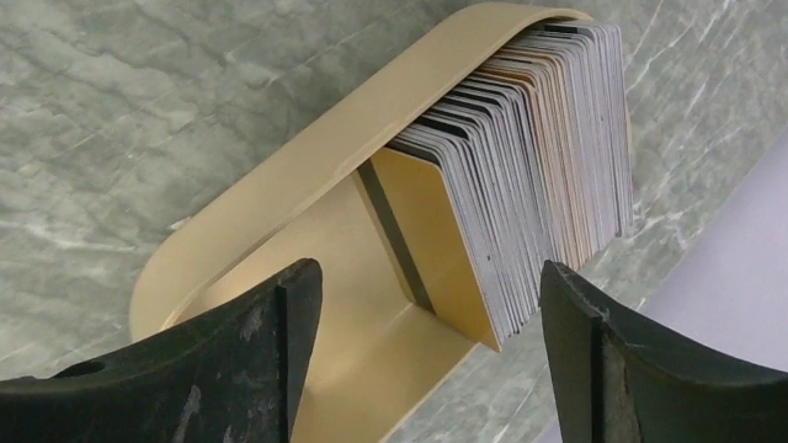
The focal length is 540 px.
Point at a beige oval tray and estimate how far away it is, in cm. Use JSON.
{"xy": [315, 172], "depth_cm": 14.8}
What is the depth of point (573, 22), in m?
0.170
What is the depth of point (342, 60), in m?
0.180
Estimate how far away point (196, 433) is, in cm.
7.7
